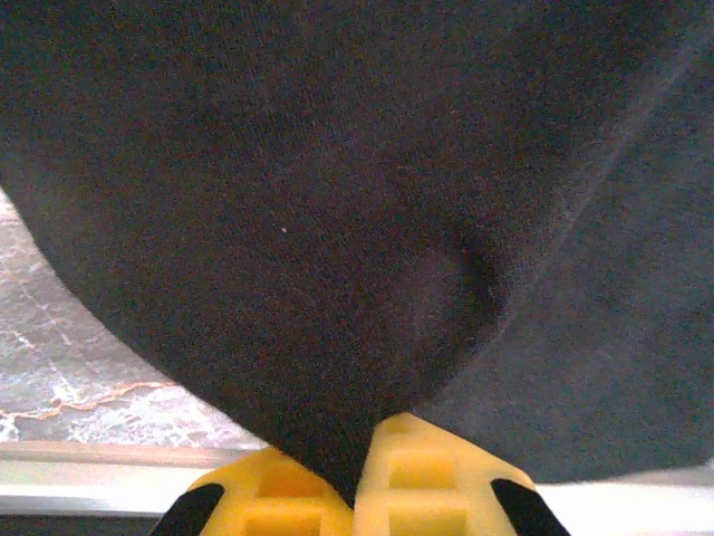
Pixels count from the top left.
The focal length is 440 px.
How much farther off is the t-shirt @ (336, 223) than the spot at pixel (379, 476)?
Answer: 0.023m
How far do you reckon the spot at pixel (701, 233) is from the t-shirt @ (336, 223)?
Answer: 0.087m
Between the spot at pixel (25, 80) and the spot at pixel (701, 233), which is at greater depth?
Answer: the spot at pixel (701, 233)
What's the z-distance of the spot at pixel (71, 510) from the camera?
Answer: 0.124m
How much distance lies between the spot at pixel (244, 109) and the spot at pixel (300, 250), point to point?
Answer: 0.029m
